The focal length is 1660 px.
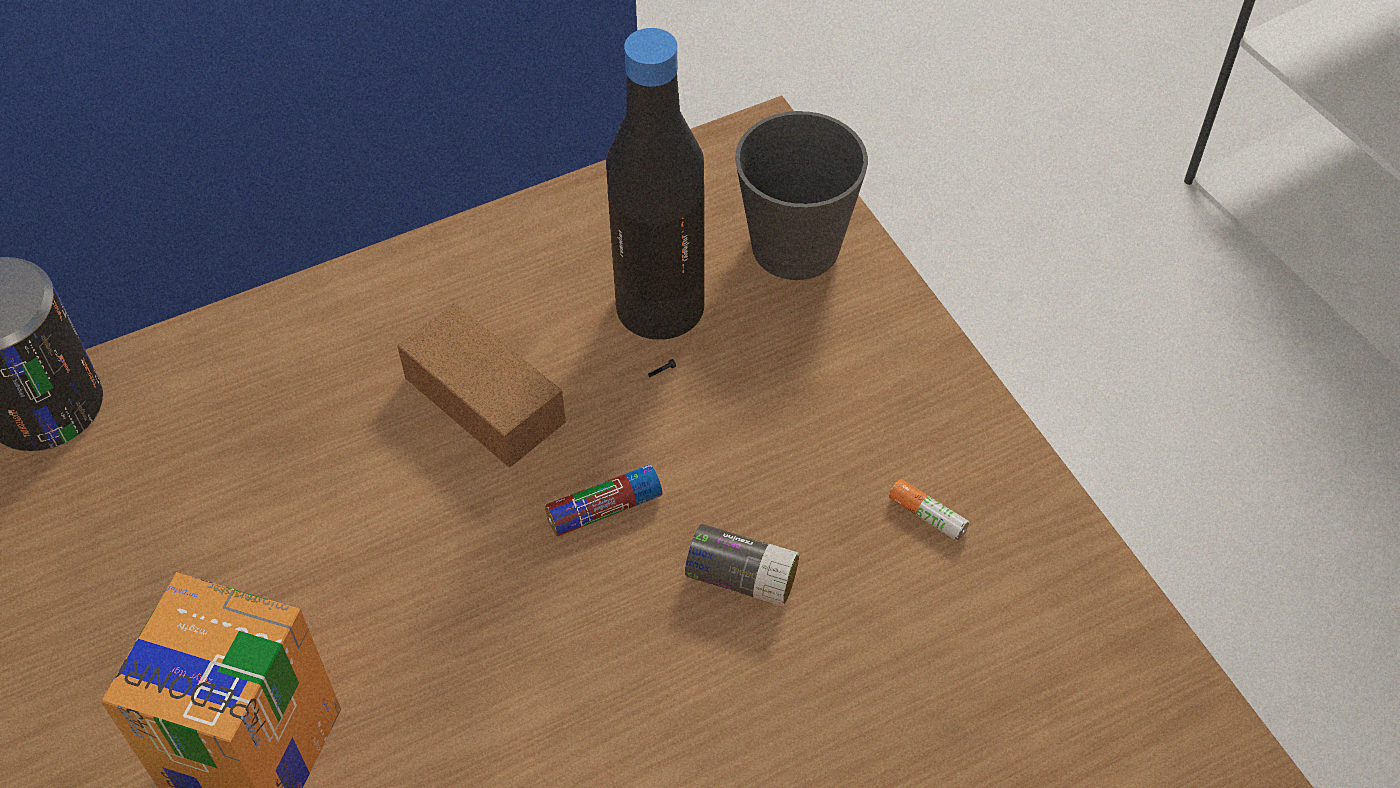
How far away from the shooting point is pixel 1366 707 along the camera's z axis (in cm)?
166.5

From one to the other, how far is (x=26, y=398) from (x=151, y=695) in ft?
0.894

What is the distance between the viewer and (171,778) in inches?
34.97

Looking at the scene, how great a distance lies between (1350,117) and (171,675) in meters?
1.456

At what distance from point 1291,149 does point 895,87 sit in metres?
0.508

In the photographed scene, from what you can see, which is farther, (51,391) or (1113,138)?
(1113,138)

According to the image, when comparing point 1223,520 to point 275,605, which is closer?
point 275,605

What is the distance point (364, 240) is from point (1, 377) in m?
0.603

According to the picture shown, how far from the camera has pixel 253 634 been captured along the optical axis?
844 mm

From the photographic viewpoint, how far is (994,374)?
3.572 ft

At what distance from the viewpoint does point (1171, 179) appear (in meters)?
2.091

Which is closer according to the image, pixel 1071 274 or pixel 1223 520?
pixel 1223 520

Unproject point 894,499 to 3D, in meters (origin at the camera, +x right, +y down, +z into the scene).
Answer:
(0.120, 0.065, 1.023)

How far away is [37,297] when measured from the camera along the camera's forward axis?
3.240ft

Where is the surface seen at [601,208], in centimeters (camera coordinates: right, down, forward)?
(-7.0, -13.1, 117.6)

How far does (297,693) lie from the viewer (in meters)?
0.879

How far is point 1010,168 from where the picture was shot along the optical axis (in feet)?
6.900
